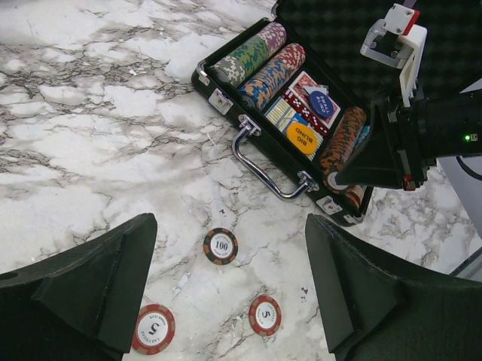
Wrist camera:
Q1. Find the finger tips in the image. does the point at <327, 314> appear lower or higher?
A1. lower

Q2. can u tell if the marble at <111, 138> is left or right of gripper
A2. left

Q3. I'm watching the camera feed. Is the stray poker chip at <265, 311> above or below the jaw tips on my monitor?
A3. below

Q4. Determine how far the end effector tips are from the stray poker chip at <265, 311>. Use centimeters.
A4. 20.4 cm

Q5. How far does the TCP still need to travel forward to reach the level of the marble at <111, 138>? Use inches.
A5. 5.9 in

